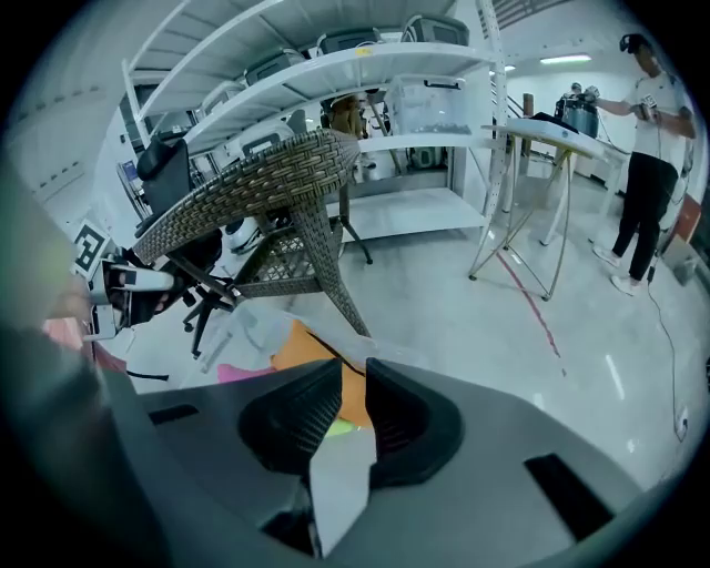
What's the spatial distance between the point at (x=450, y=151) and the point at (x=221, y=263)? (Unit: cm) about 205.6 cm
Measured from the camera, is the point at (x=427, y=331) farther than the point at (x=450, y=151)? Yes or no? no
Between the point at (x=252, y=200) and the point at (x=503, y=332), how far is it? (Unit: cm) about 85.9 cm
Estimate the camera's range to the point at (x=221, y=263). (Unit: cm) about 121.6 cm
